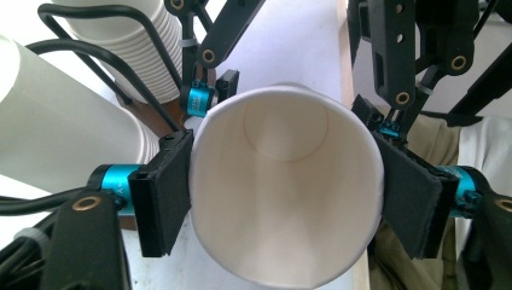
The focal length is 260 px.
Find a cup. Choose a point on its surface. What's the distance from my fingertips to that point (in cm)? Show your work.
Where the fingertips would meet: pixel (278, 162), depth ≈ 11.4 cm
Cup: pixel (286, 170), depth ≈ 14.6 cm
Ahead = object depth - fingertip depth = 14.6 - 11.4 = 3.2 cm
Right of the fingertips ≈ 0.7 cm
Down from the fingertips ≈ 0.7 cm
Straight-line distance = √(ahead² + right² + down²) = √(3.2² + 0.7² + 0.7²) = 3.3 cm
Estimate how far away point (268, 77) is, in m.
0.283
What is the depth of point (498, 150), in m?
0.302
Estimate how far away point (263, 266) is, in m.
0.099
